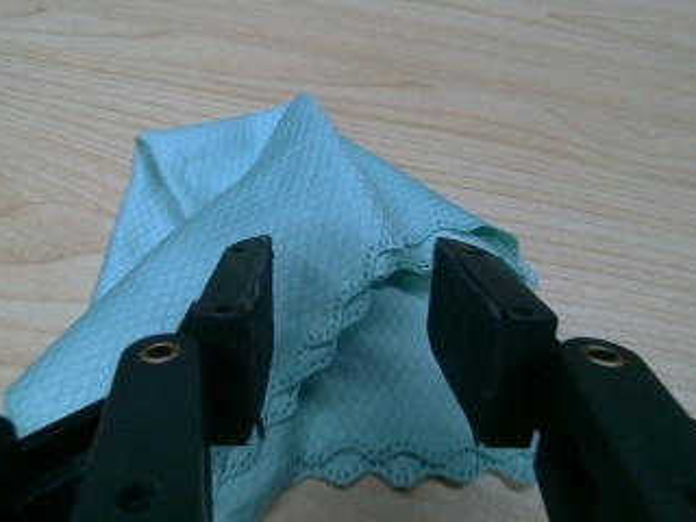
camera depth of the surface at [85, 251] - 14.0 centimeters
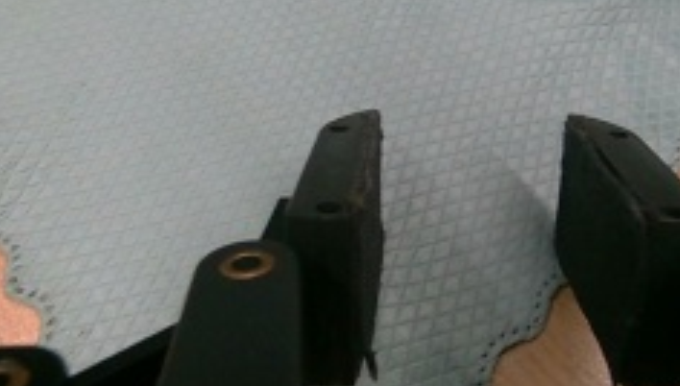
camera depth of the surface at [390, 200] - 11.4 centimeters
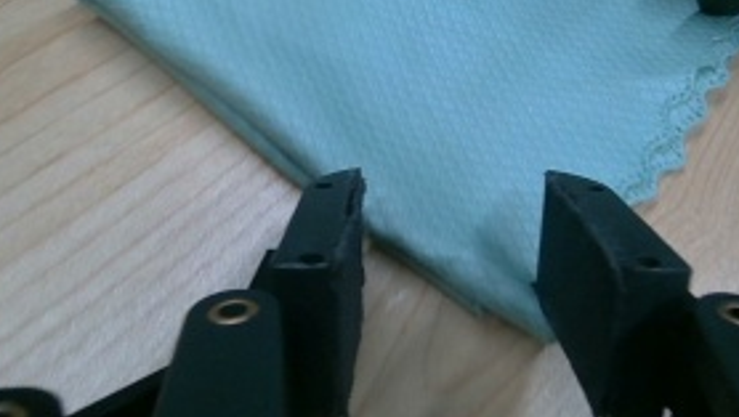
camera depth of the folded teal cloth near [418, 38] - 13.9 centimeters
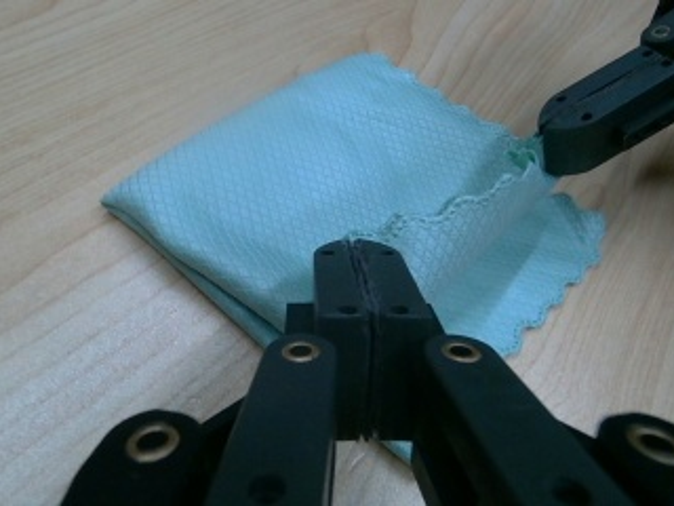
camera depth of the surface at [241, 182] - 13.3 centimeters
